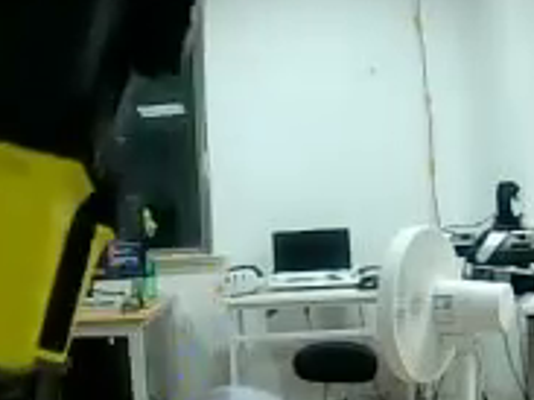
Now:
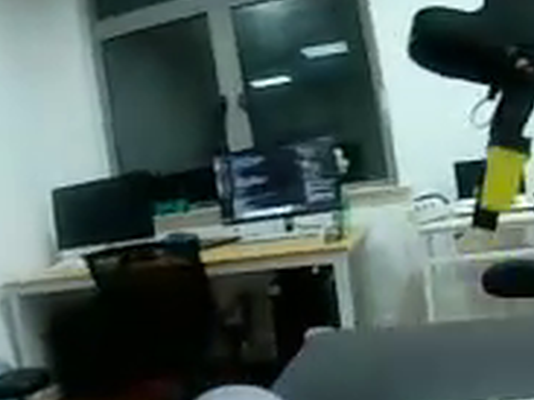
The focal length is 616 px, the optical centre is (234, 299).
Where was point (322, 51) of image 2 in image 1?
[157, 111]
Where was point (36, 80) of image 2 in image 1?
out of view
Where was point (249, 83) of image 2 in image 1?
hidden
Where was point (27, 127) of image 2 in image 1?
out of view
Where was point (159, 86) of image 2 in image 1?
out of view
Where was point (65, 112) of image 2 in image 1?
out of view
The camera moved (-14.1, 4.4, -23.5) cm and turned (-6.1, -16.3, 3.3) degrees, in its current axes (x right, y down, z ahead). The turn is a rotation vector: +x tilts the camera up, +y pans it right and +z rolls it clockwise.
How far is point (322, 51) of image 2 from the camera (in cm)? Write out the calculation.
Same point in image 1: (157, 111)
Lens distortion: too large to triangulate
Estimated depth ≈ 306.3 cm
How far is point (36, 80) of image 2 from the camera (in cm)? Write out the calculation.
Same point in image 1: out of view, so can't triangulate
Estimated depth ≈ 314.5 cm
